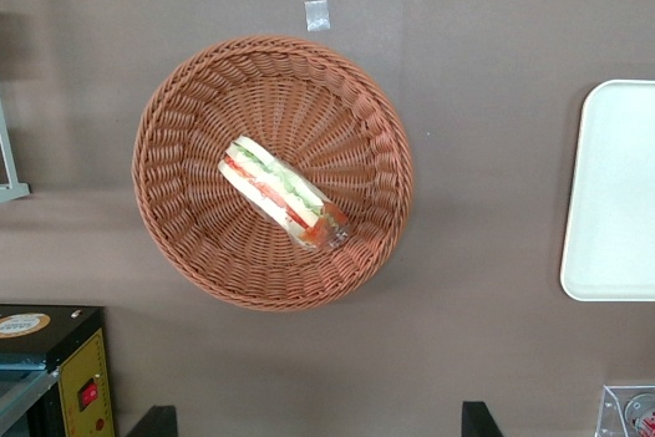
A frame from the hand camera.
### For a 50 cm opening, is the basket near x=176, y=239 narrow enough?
yes

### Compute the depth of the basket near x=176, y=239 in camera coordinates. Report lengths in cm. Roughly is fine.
54

